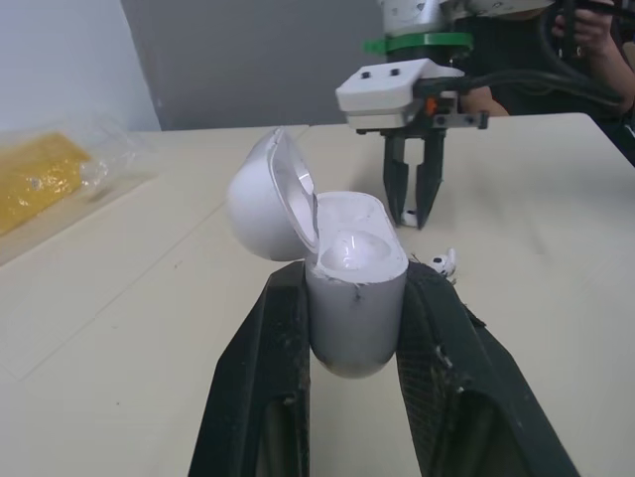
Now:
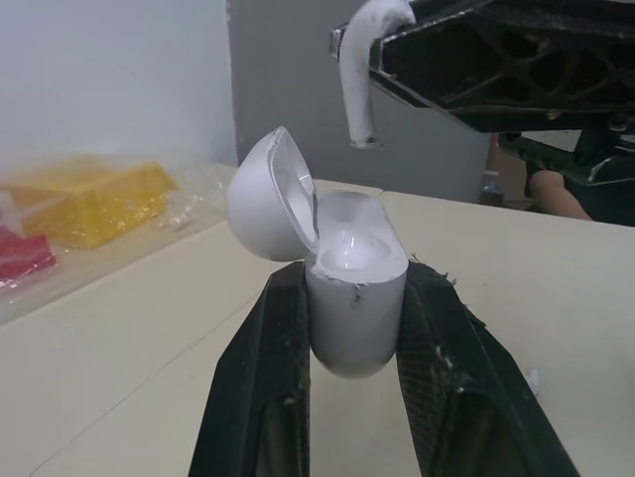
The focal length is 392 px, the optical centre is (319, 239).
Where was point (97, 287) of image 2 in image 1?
[5, 273]
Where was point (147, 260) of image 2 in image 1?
[60, 236]
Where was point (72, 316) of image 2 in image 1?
out of view
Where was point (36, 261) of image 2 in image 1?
out of view
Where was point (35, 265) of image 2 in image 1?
out of view
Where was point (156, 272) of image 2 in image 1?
[72, 247]
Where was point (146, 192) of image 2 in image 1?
[50, 165]
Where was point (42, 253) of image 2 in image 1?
out of view
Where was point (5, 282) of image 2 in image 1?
out of view
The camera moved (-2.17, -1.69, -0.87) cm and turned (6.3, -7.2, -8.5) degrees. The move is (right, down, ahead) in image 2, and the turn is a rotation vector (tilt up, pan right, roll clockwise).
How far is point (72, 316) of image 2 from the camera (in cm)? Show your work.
Same point in image 1: out of view, so can't triangulate
Depth by eye ~ 34.7 cm
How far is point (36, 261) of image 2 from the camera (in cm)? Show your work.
Same point in image 1: out of view, so can't triangulate
Depth by eye ~ 43.3 cm
